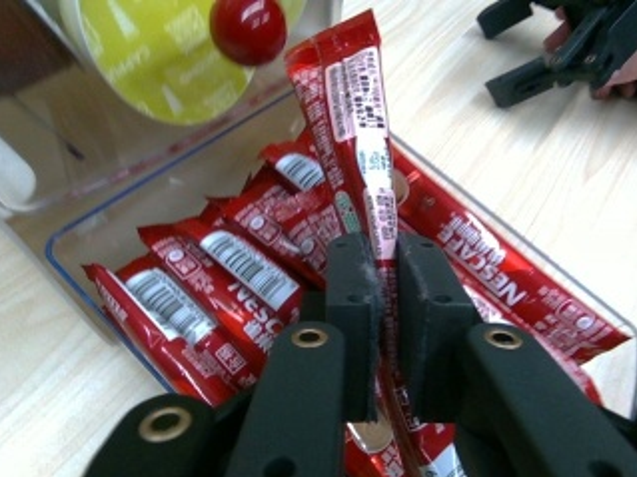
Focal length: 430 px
Would pixel (x=248, y=172) be farther from the viewpoint than pixel (x=54, y=84)? (yes/no) Yes
Find the depth of the small red ball at (x=248, y=28). 9.6cm
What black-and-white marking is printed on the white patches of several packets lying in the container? The white patches have barcodes made of black stripes.
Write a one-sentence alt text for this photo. A black gripper holds a red stick packet above a clear container filled with more of the same packets.
What's the depth to the yellow capsule at (x=158, y=60)? 11.0cm
From the camera, how far is pixel (x=550, y=70)? 27.8cm
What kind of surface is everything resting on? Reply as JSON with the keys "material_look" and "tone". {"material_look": "wood grain", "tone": "light"}
